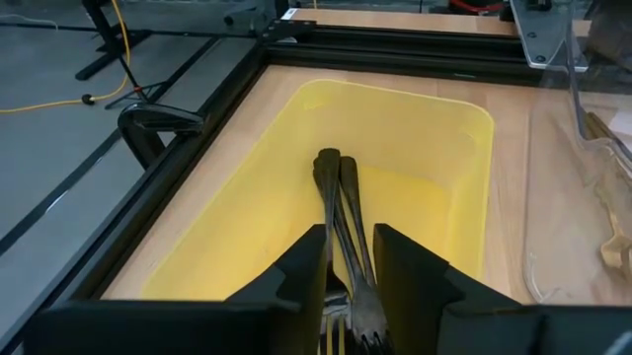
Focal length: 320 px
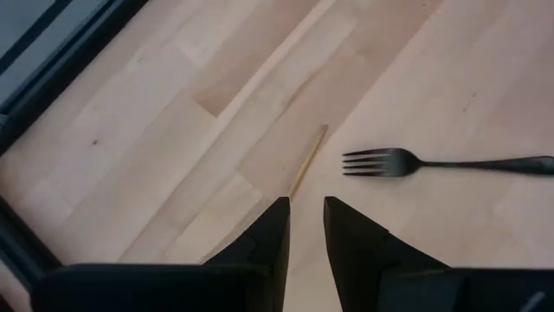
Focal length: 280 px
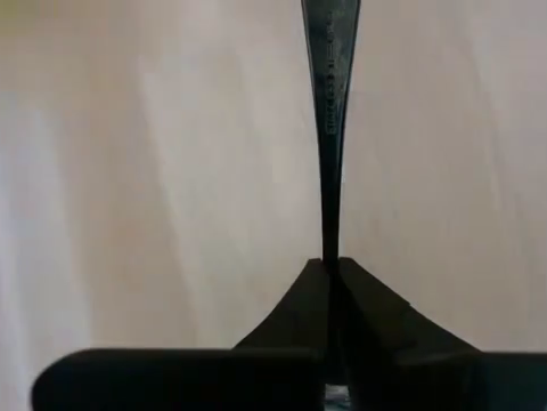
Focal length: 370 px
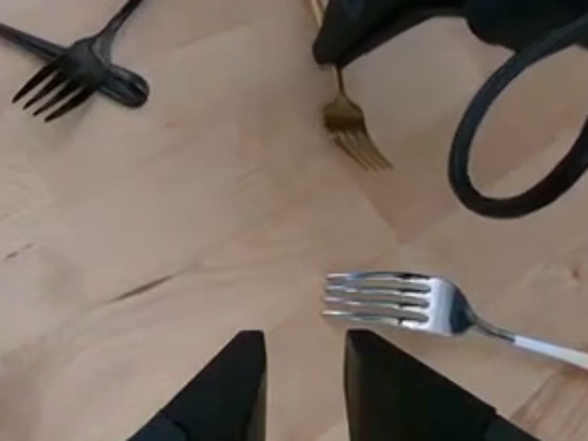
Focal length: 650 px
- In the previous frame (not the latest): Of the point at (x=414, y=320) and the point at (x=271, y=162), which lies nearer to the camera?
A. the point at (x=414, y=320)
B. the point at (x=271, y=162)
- A
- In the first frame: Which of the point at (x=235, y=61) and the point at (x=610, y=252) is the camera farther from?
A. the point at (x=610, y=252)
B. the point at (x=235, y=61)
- B
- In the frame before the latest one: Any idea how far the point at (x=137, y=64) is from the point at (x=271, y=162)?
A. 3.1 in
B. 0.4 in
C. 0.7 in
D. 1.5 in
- A
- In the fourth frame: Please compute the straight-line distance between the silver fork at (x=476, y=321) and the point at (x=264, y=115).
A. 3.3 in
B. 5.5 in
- B
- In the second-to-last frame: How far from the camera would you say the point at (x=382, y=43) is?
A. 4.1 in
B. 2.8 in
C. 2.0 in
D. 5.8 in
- D
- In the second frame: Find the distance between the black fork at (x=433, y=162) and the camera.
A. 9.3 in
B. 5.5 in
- A
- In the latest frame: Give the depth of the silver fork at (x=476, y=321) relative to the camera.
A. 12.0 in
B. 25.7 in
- A
